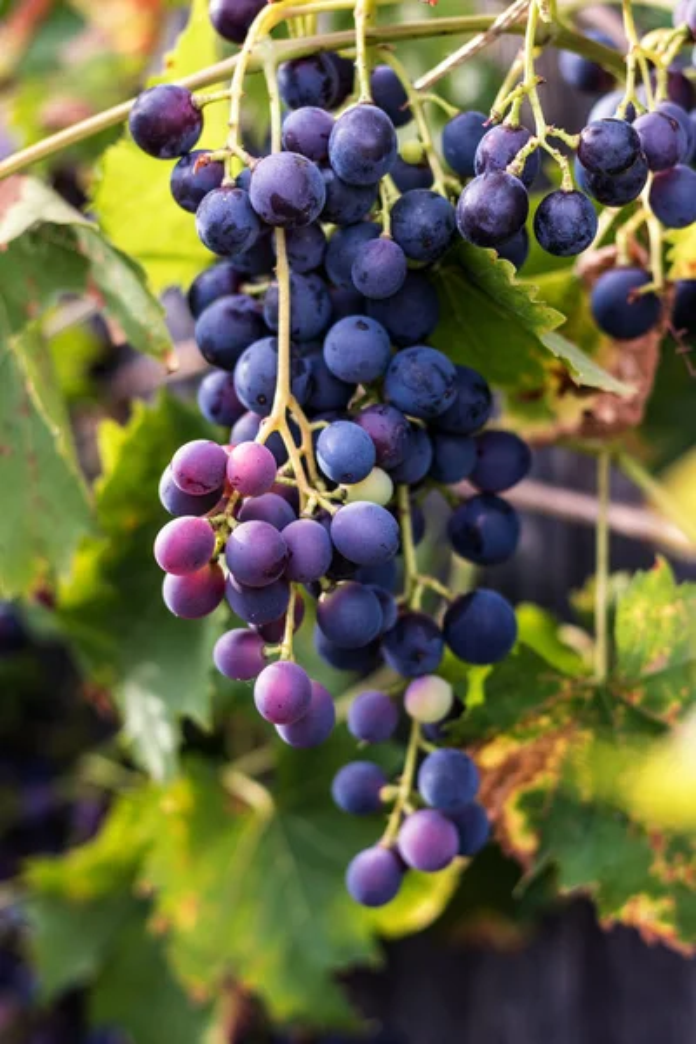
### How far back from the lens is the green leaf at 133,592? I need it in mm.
It's 452 millimeters away.

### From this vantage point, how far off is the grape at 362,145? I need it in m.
It's about 0.319 meters away.

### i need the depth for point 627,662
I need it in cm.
Maybe 38.8 centimeters.

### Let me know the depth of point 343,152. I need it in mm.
It's about 320 millimeters away.

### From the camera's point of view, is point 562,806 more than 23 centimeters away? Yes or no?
Yes.

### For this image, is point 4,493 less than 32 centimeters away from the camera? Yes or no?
No.

